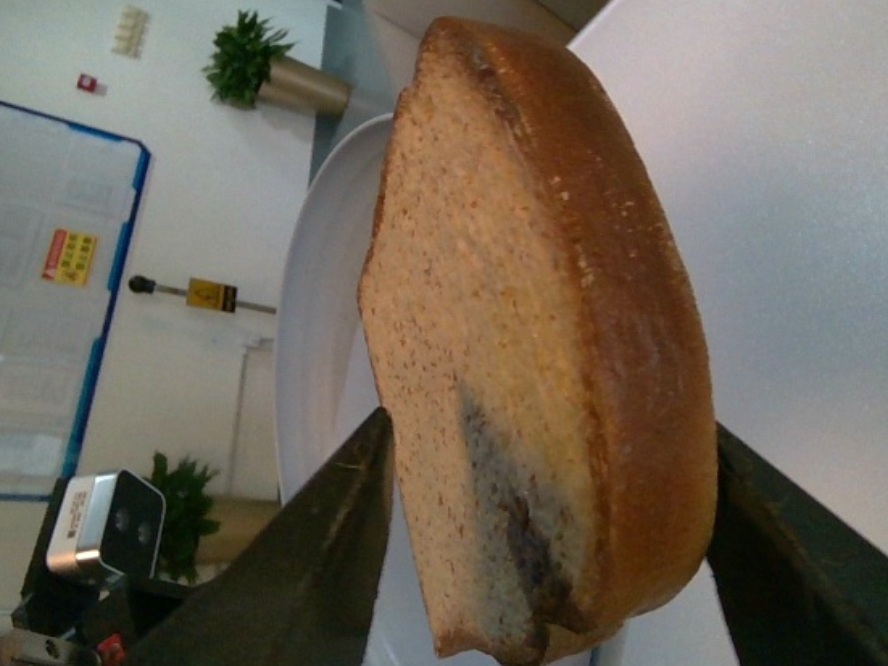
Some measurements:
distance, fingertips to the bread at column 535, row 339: 0.025 metres
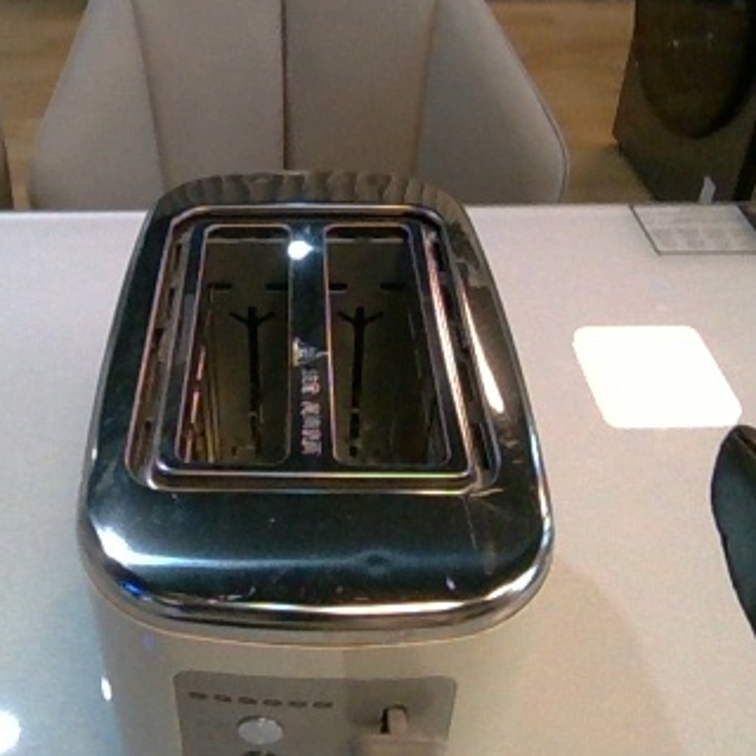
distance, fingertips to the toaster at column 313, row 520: 0.187 metres
